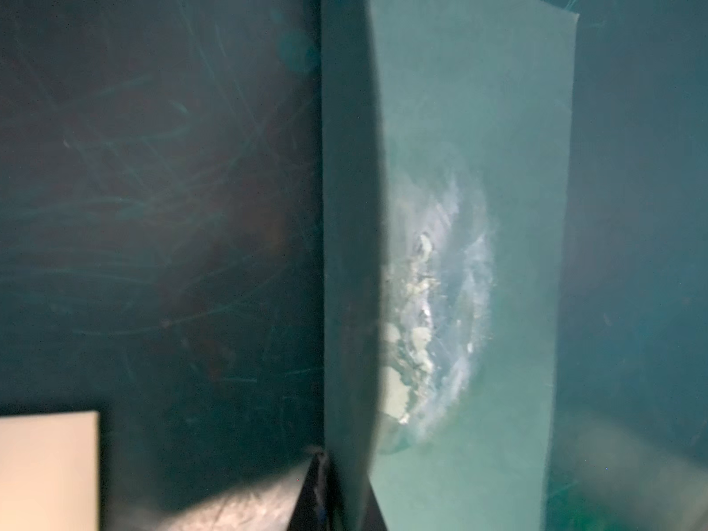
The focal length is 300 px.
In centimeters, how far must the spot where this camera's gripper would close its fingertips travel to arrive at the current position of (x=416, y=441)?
3.6

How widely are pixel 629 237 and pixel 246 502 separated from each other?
0.672 ft

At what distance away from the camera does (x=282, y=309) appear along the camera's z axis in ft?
0.310

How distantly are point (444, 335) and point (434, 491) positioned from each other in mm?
60

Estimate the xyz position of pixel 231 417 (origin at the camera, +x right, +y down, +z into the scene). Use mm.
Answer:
(-39, 45, 90)

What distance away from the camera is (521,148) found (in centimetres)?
12.6

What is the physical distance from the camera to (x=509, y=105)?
0.399ft

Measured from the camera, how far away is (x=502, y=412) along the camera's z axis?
12.8 centimetres

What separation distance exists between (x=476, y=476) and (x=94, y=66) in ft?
0.604

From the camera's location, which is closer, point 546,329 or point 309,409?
point 309,409

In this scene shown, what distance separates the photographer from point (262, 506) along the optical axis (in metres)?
0.095

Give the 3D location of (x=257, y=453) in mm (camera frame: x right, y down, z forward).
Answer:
(-32, 58, 93)

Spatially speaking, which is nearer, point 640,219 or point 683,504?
point 640,219

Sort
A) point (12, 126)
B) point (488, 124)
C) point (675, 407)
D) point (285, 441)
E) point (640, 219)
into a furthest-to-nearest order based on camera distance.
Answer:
point (675, 407)
point (640, 219)
point (488, 124)
point (285, 441)
point (12, 126)

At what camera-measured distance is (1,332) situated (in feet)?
0.226

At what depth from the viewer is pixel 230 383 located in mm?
89

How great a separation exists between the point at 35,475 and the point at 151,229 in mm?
68

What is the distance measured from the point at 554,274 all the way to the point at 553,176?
0.130 feet

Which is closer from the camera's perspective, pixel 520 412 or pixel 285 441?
pixel 285 441

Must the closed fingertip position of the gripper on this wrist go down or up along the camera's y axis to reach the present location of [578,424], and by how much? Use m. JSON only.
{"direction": "down", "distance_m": 0.019}

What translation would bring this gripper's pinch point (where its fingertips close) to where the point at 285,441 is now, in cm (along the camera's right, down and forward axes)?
(-1.8, 0.0, 0.4)

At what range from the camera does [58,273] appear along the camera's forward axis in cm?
7.3

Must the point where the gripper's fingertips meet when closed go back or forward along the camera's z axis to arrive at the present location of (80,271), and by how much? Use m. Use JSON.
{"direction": "back", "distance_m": 0.017}

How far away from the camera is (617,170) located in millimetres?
153

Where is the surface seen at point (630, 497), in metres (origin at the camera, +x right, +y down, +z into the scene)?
(0.158, 0.125, 0.172)

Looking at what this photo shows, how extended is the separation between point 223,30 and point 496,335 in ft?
0.446

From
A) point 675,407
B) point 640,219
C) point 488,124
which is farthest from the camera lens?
point 675,407
